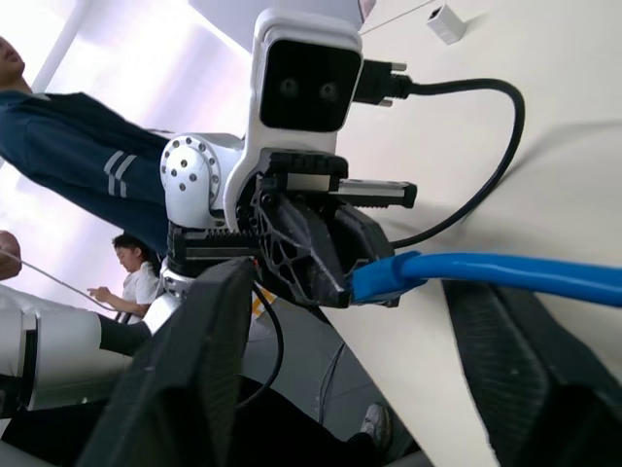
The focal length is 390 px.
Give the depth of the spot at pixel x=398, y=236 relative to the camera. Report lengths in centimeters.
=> 30.5 cm
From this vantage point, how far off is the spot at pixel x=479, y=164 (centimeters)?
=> 27.1 cm
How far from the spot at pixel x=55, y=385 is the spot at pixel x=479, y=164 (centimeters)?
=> 34.2 cm
